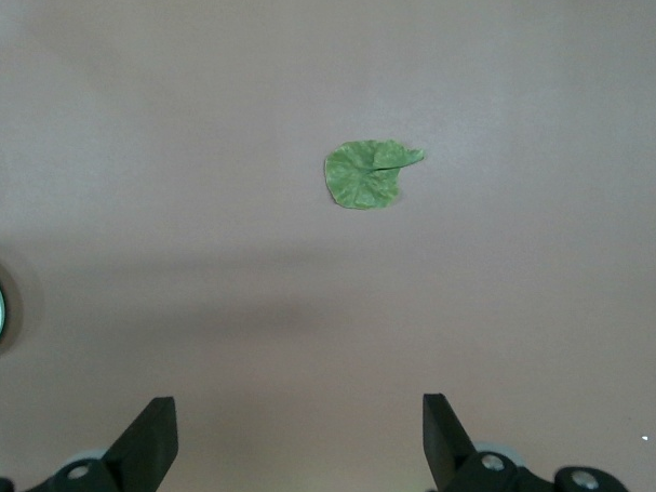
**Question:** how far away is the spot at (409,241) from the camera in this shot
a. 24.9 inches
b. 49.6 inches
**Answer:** a. 24.9 inches

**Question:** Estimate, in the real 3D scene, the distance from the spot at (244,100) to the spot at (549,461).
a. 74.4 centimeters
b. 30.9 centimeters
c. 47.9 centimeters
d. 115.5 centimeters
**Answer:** a. 74.4 centimeters

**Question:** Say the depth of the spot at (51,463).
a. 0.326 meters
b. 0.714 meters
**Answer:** b. 0.714 meters

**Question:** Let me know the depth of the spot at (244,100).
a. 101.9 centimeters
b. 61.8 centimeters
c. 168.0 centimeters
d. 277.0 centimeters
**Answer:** b. 61.8 centimeters

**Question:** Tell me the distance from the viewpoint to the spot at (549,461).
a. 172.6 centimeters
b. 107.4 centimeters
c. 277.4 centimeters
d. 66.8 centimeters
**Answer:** d. 66.8 centimeters

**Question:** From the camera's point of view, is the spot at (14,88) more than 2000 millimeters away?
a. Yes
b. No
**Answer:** b. No

